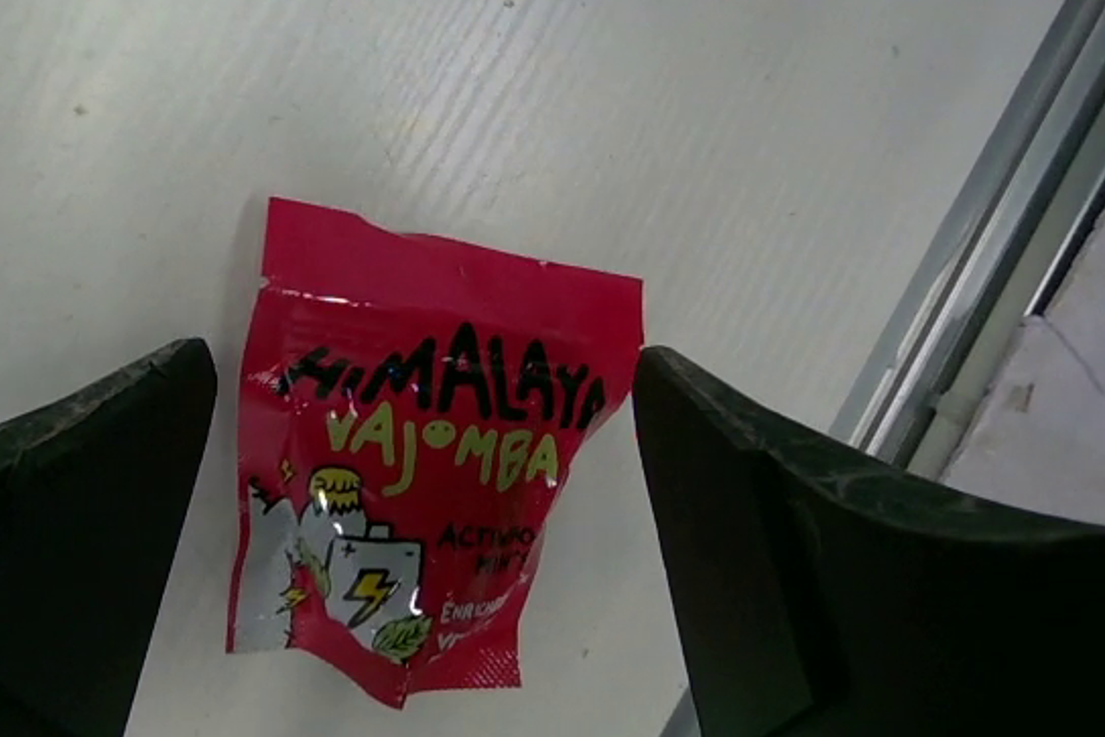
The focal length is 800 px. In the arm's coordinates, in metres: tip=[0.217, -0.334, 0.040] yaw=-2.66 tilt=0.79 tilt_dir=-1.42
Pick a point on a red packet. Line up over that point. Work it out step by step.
Red packet: pixel (429, 378)
Where the gripper would land: (406, 351)
Gap right in the picture ≈ 0.005 m
Gap up in the picture ≈ -0.006 m
Picture right, in the arm's axes = (cos(yaw), sin(yaw)) = (cos(-2.66), sin(-2.66)) = (-0.886, -0.463)
Picture up, in the arm's axes = (-sin(yaw), cos(yaw)) = (0.463, -0.886)
Move = gap right × picture right + gap up × picture up = 0.005 × (-0.886, -0.463) + (-0.006) × (0.463, -0.886) = (-0.007, 0.003) m
Goal = tip + move = (0.217, -0.334) + (-0.007, 0.003) = (0.210, -0.331) m
Distance to move = √((-0.007)² + 0.003²) = 0.008 m
Lined up before moving (within 0.02 m)? 0.008 < 0.02, so yes
